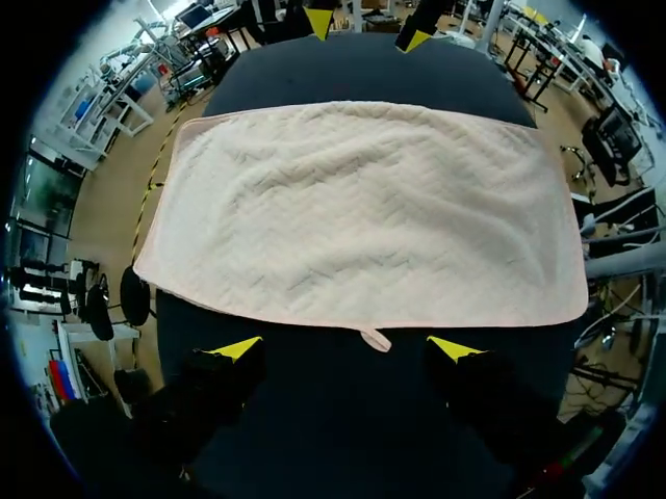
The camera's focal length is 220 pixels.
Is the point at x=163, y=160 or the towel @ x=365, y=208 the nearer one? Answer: The towel @ x=365, y=208.
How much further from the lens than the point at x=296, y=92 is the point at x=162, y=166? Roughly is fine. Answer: Around 91cm.
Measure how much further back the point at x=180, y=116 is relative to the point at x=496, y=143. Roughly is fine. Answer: Around 105cm.
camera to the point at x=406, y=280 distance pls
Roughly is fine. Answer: Around 23cm.
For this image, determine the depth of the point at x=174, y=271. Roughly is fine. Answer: Around 25cm.
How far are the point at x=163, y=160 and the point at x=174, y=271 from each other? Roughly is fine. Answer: Around 173cm.
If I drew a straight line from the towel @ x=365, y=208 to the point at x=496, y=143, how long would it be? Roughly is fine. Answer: Around 24cm.
